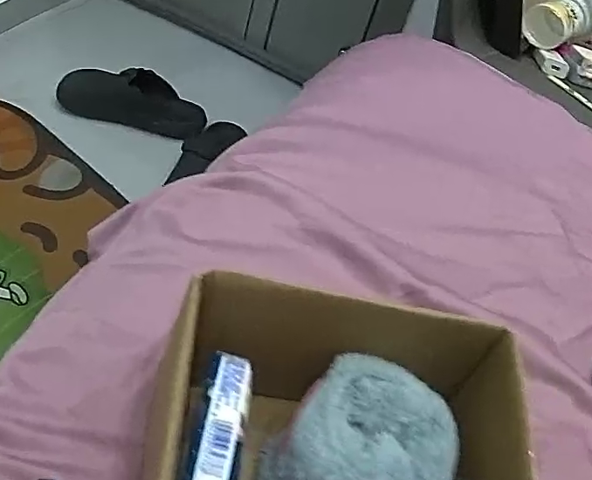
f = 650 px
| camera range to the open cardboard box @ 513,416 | 0.275 metres |
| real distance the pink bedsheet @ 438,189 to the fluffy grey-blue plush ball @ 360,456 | 0.284 metres |
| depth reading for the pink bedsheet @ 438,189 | 0.502 metres |
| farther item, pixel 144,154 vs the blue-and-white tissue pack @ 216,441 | pixel 144,154 |
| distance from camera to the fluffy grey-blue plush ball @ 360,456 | 0.266 metres |
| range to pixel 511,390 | 0.283 metres |
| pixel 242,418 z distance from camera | 0.279 metres |
